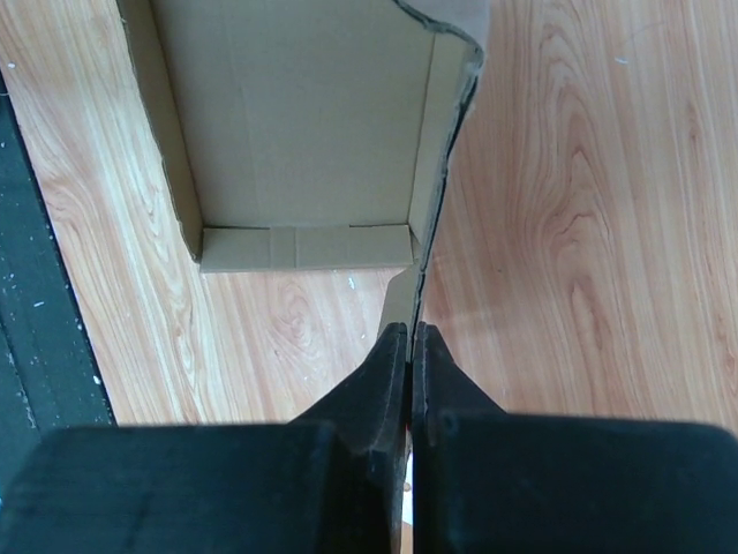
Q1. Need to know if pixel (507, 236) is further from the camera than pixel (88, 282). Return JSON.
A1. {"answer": false}

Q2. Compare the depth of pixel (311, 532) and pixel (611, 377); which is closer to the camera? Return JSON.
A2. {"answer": "pixel (311, 532)"}

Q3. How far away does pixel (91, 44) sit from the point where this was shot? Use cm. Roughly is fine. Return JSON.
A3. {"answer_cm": 35}

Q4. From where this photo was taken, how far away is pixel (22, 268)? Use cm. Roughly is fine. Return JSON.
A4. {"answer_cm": 39}

